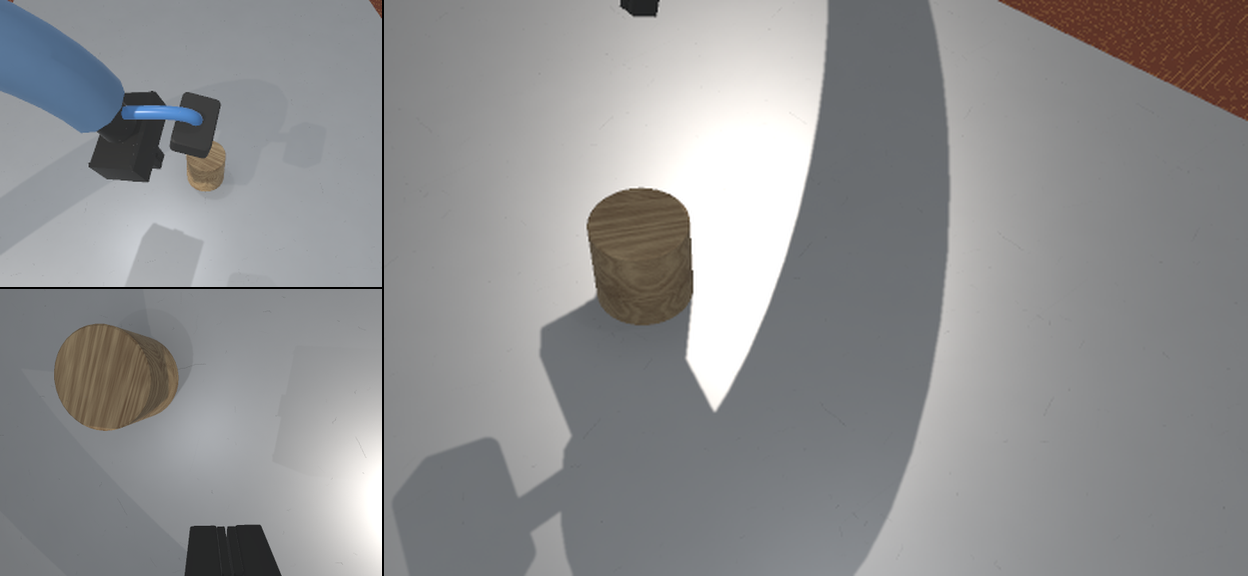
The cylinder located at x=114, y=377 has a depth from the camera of 17.9 centimetres.
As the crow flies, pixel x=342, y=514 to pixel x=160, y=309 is 20.1 centimetres.
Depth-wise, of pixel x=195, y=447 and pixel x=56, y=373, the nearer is pixel x=56, y=373.
